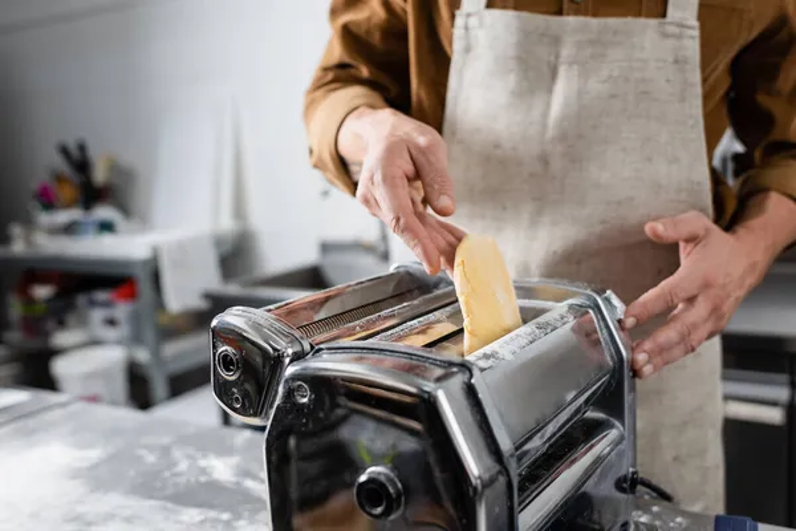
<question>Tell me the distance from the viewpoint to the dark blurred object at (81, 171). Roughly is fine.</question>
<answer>3.3 m, roughly.</answer>
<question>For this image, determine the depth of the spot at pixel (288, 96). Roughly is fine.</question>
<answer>Approximately 3.0 m.</answer>
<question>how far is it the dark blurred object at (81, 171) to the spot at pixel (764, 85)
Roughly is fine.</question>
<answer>About 2.2 m, straight-line.</answer>
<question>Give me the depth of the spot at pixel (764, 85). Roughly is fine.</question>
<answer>Close to 1.6 m.</answer>
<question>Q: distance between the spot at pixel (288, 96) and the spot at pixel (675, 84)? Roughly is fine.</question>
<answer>They're about 1.6 m apart.</answer>
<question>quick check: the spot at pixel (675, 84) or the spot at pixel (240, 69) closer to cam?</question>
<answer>I'd say the spot at pixel (675, 84).</answer>
